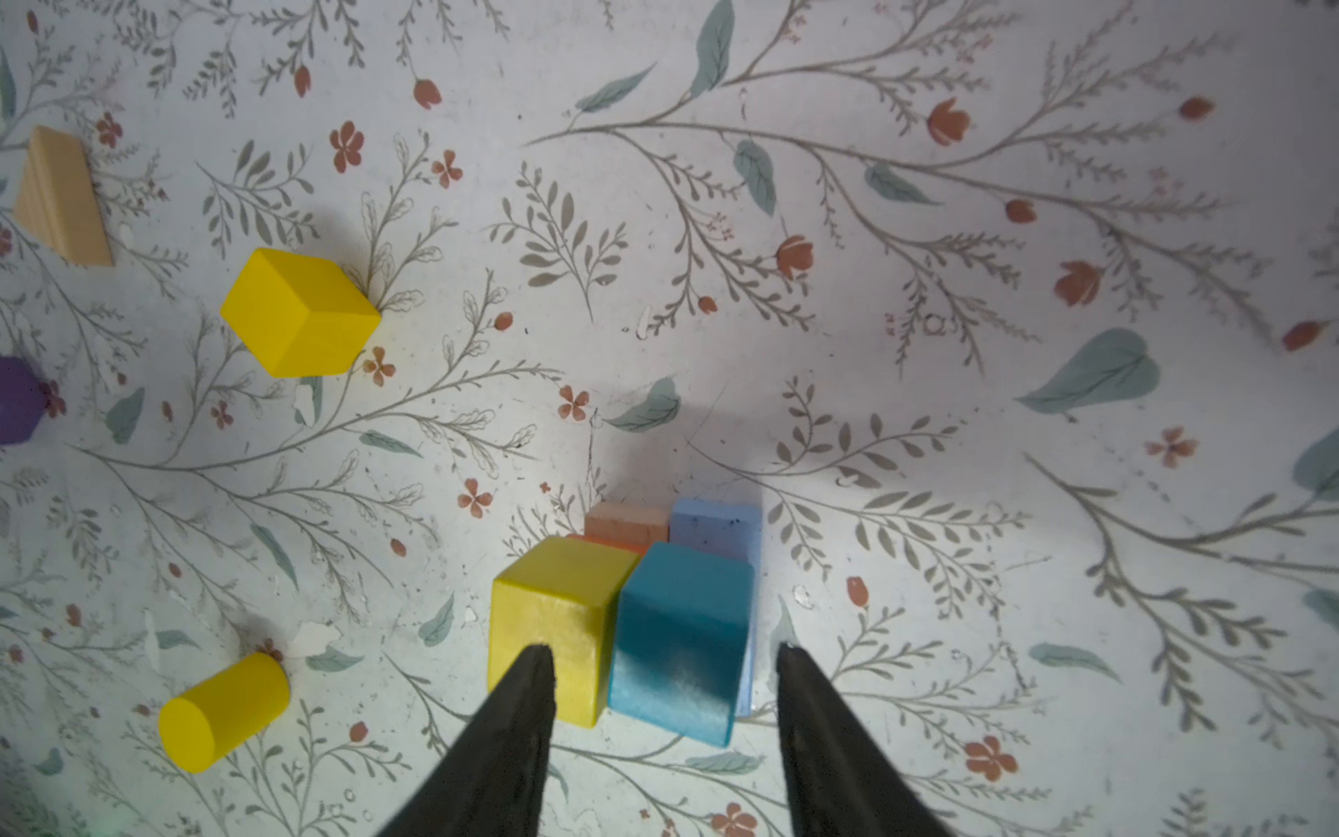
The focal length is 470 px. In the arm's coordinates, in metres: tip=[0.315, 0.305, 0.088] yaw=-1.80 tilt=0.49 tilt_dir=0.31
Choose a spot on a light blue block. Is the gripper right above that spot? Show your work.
Light blue block: at (685, 600)
Spot straight below the gripper: (670, 650)
Offset right in the image ~ 0.002 m
Offset up in the image ~ 0.009 m
Image right, in the arm's axes = (cos(yaw), sin(yaw)) = (cos(-1.80), sin(-1.80)) = (-0.227, -0.974)
Image up, in the arm's axes = (-sin(yaw), cos(yaw)) = (0.974, -0.227)
Move = offset right * image right + offset up * image up = 0.002 * (-0.227, -0.974) + 0.009 * (0.974, -0.227) = (0.008, -0.004) m
Goal = tip + move = (0.315, 0.305) + (0.008, -0.004) = (0.323, 0.301) m
Length of the move = sqrt(0.008**2 + (-0.004)**2) = 0.009 m
Lined up (within 0.02 m)? 0.009 < 0.02, so yes
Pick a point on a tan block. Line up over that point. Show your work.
Tan block: at (630, 524)
Spot straight below the gripper: (670, 650)
Offset right in the image ~ -0.024 m
Offset up in the image ~ 0.012 m
Image right, in the arm's axes = (cos(yaw), sin(yaw)) = (cos(-1.80), sin(-1.80)) = (-0.227, -0.974)
Image up, in the arm's axes = (-sin(yaw), cos(yaw)) = (0.974, -0.227)
Move = offset right * image right + offset up * image up = -0.024 * (-0.227, -0.974) + 0.012 * (0.974, -0.227) = (0.017, 0.021) m
Goal = tip + move = (0.315, 0.305) + (0.017, 0.021) = (0.332, 0.326) m
Length of the move = sqrt(0.017**2 + 0.021**2) = 0.027 m
Lined up to begin with (within 0.02 m)? 0.027 >= 0.02, so no
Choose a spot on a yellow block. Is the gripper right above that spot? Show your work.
Yellow block: at (555, 594)
Spot straight below the gripper: (670, 650)
Offset right in the image ~ -0.027 m
Offset up in the image ~ 0.009 m
Image right, in the arm's axes = (cos(yaw), sin(yaw)) = (cos(-1.80), sin(-1.80)) = (-0.227, -0.974)
Image up, in the arm's axes = (-sin(yaw), cos(yaw)) = (0.974, -0.227)
Move = offset right * image right + offset up * image up = -0.027 * (-0.227, -0.974) + 0.009 * (0.974, -0.227) = (0.015, 0.024) m
Goal = tip + move = (0.315, 0.305) + (0.015, 0.024) = (0.330, 0.329) m
Length of the move = sqrt(0.015**2 + 0.024**2) = 0.028 m
Lined up (within 0.02 m)? 0.028 >= 0.02, so no
